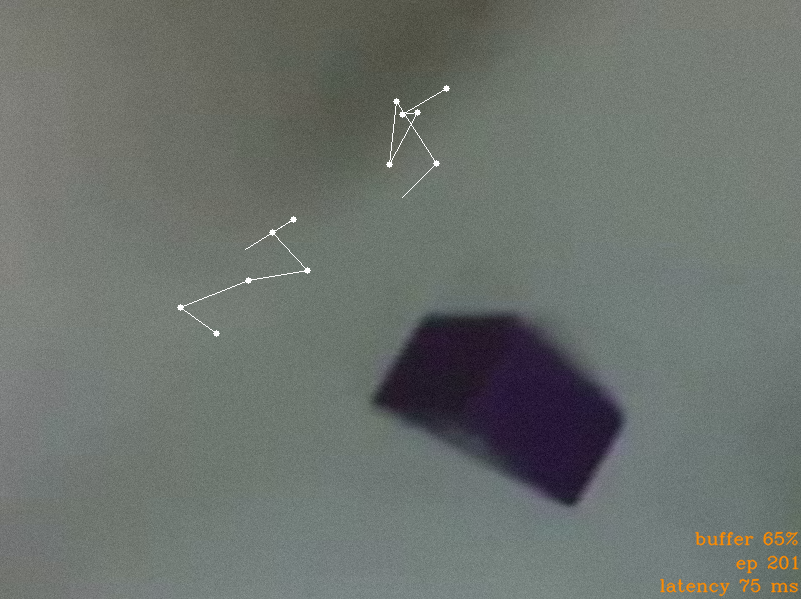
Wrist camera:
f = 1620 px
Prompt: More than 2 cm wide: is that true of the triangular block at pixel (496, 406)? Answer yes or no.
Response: yes

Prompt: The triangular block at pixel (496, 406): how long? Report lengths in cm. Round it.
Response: It comes to about 6 cm.

